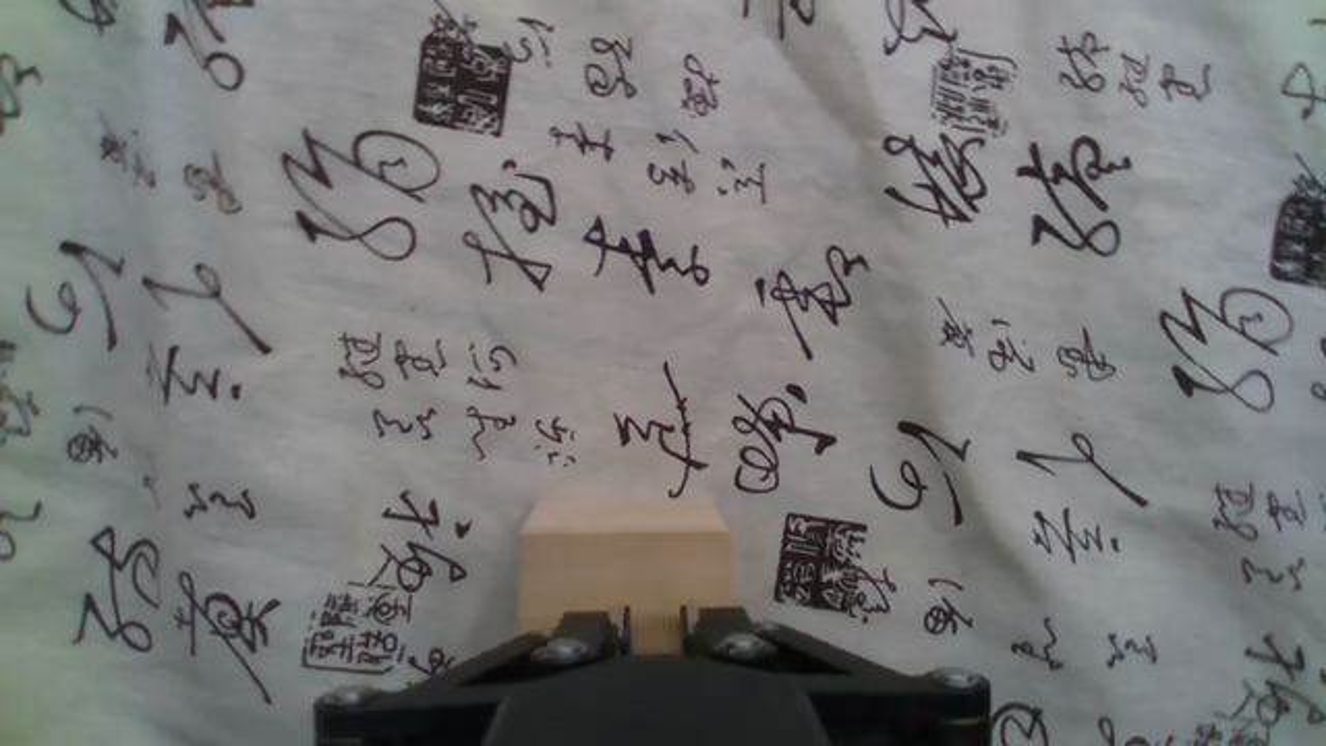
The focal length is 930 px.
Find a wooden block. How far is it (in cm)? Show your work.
Position in the image: (624, 552)
Endpoints: (521, 577), (730, 577)
Size in the image = 730 - 521 = 209 px
Actual size ≈ 5.9 cm
Distance from the camera = focal length * actual size / size in the image = 930 * 5.9 / 209 = 26.3 cm
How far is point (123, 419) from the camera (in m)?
0.312
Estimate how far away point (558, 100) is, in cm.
31.8
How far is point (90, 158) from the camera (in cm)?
31.0
